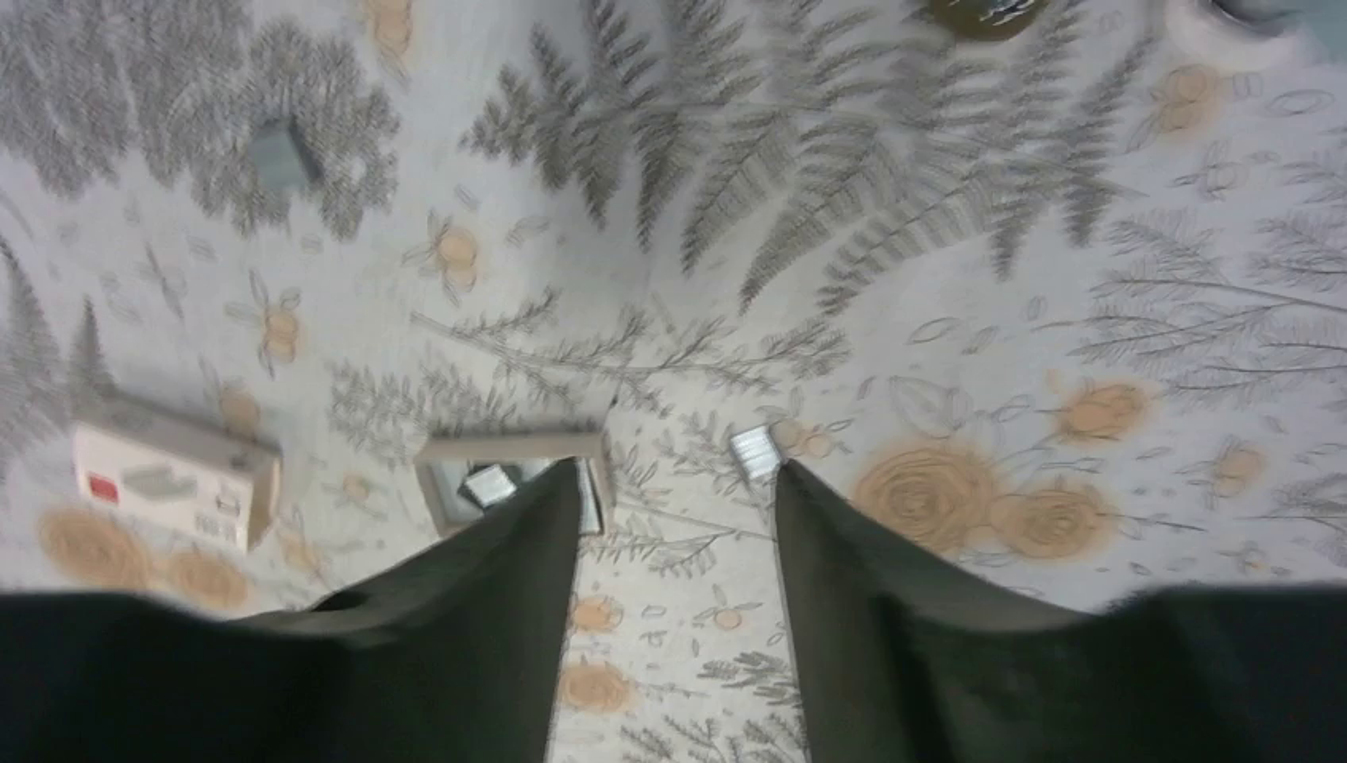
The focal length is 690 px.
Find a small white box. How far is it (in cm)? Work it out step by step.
Position in the image: (170, 472)
Endpoints: (156, 521), (188, 423)
Size in the image = √((188 - 156)² + (521 - 423)²) = 103 px
Physical size ≈ 3.3 cm
Distance from the camera = focal length · physical size / size in the image = 690 · 3.3 / 103 = 22.1 cm
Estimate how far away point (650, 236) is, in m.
0.18
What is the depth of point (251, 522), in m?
0.21
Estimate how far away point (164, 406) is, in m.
0.22
